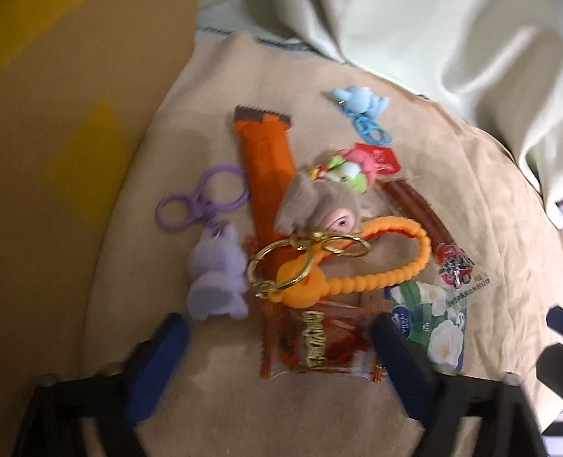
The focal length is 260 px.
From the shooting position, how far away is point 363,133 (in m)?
0.19

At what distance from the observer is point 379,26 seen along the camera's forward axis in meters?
0.18

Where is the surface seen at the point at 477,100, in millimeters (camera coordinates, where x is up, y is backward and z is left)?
(169, -235, -257)

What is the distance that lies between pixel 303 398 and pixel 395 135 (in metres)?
0.21

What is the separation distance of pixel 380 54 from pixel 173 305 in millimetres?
288

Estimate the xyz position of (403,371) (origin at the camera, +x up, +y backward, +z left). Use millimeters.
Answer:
(-50, -74, -44)

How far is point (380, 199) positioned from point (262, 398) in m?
0.14

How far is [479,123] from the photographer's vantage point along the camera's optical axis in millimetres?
263

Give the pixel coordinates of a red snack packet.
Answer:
(316, 347)

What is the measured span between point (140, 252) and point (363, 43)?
0.872ft

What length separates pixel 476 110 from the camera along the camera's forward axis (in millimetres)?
249

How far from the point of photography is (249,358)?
12.2 cm

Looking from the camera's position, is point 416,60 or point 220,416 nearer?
point 220,416

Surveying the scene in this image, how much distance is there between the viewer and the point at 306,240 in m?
0.11

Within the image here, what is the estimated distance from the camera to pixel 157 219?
133 mm

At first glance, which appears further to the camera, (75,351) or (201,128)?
(201,128)

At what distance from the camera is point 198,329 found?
0.12 m

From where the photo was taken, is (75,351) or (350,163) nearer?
(75,351)
